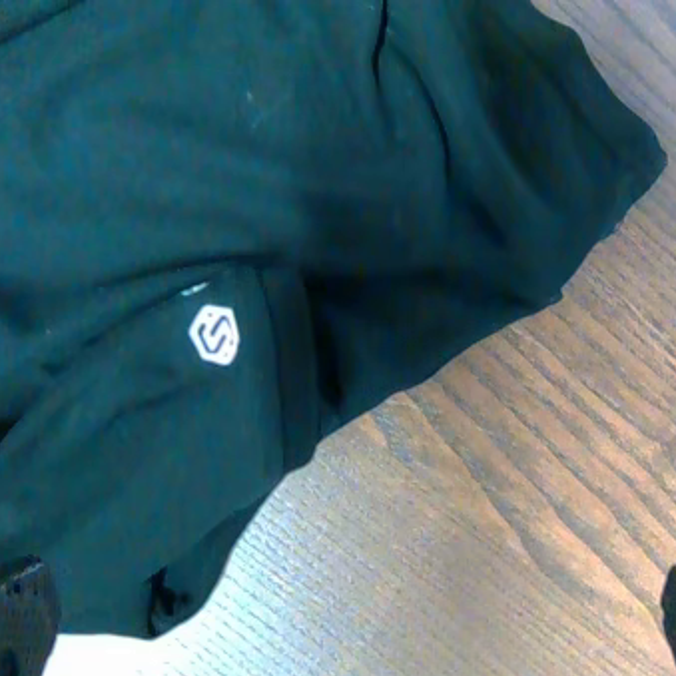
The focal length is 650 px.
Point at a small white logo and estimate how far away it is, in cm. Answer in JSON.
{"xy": [214, 330], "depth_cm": 20.9}
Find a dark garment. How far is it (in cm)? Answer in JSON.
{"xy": [50, 186], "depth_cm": 23.2}
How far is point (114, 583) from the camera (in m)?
0.215
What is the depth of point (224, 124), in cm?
24.1
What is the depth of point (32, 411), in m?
0.201
